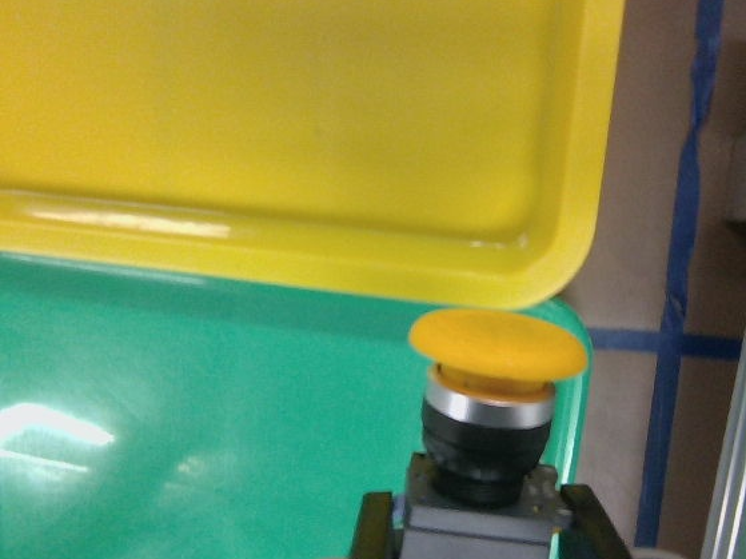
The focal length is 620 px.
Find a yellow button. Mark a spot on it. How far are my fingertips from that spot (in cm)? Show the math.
Where the fingertips would meet: at (475, 525), depth ≈ 16.0 cm
Yellow button: at (494, 344), depth ≈ 14.5 cm
Forward = object depth − fingertip depth = 14.5 − 16.0 = -1.5 cm
Right of the fingertips ≈ 0.3 cm
Down from the fingertips ≈ -4.8 cm
Straight-line distance = √(forward² + right² + down²) = √((-1.5)² + 0.3² + (-4.8)²) = 5.0 cm
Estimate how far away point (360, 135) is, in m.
0.275
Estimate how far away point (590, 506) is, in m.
0.146
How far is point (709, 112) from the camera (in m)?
0.255
